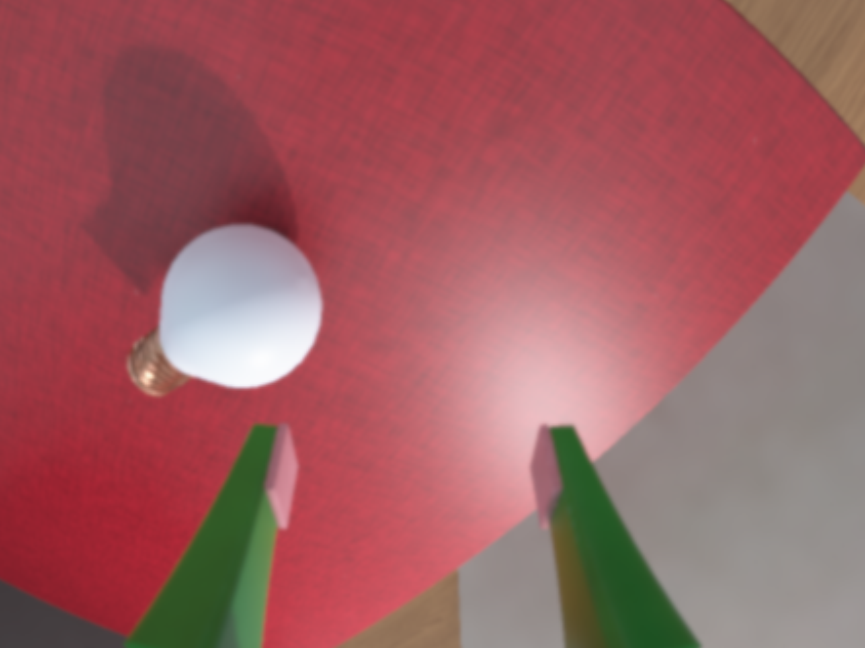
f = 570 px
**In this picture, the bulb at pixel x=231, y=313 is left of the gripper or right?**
Left

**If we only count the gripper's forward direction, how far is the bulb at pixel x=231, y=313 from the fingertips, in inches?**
2.0 inches

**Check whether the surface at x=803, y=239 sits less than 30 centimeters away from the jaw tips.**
Yes

